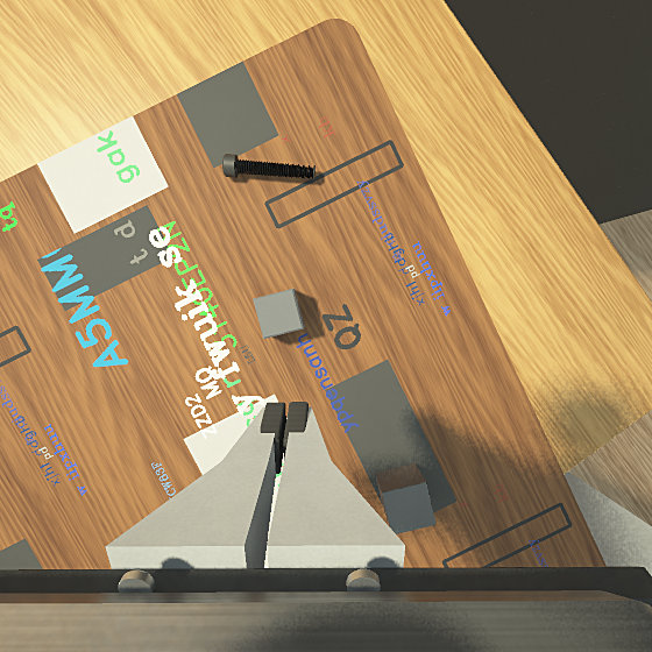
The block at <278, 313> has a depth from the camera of 20.8 cm.
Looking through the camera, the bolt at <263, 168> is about 21.7 cm away.
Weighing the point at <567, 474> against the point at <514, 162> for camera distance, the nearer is the point at <514, 162>.
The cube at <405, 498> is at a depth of 21.3 cm.
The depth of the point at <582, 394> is 23.8 cm.
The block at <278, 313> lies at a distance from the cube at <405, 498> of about 12.4 cm.
